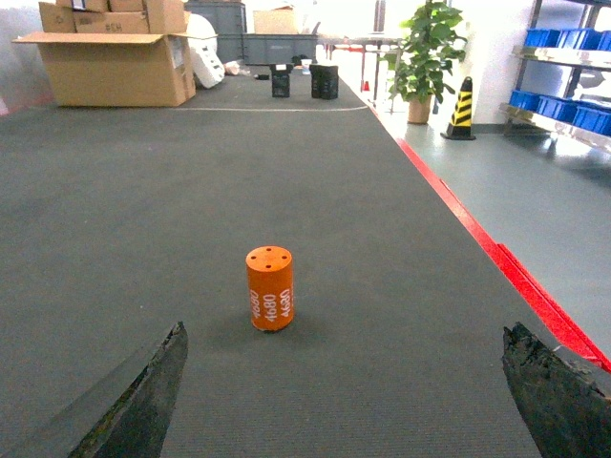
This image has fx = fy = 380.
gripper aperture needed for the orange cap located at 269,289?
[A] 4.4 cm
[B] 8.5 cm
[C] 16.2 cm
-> A
